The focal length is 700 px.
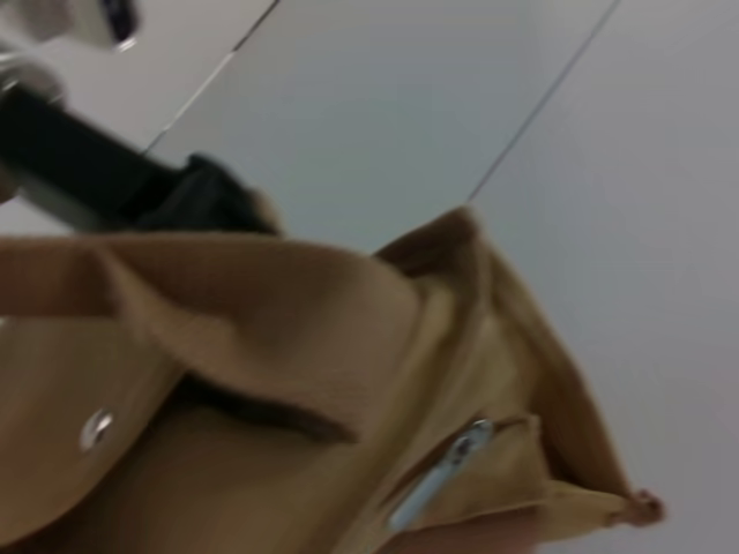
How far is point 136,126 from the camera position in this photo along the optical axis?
797 mm

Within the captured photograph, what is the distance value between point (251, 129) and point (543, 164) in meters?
0.33

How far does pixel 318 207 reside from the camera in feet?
2.31

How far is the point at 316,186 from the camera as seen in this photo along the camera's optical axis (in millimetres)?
717

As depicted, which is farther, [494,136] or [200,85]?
[200,85]

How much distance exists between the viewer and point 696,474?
49.9cm

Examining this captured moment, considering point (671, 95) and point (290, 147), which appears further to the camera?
point (290, 147)

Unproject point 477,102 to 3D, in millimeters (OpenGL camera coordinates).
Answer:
(100, 177, -704)

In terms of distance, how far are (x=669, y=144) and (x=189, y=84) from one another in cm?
52.9

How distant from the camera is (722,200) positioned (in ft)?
1.91

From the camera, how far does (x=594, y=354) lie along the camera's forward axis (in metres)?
0.56

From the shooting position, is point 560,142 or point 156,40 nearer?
point 560,142

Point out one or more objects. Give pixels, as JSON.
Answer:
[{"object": "metal snap", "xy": [95, 429]}, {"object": "bag", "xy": [265, 346]}]

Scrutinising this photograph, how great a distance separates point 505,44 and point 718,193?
0.876 ft

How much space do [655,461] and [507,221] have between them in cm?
23.7

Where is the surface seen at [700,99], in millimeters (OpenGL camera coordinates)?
(289, 160, -631)

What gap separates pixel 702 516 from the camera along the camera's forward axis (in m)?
0.49

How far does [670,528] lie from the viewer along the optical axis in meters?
0.49
